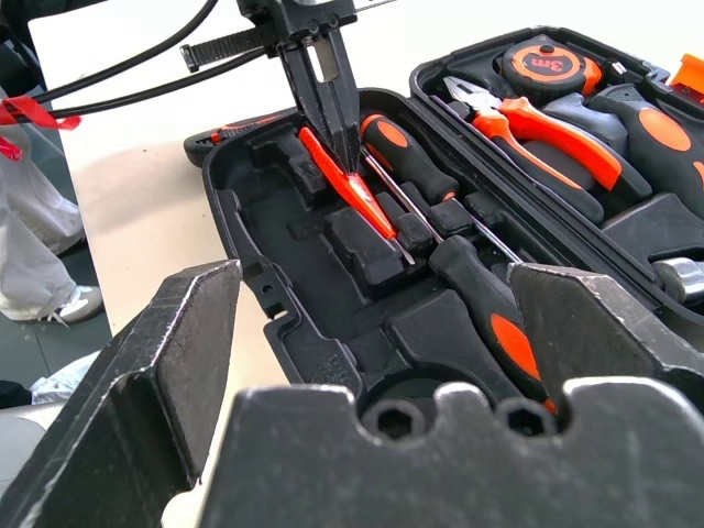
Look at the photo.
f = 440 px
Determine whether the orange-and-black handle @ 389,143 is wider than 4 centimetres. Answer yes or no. no
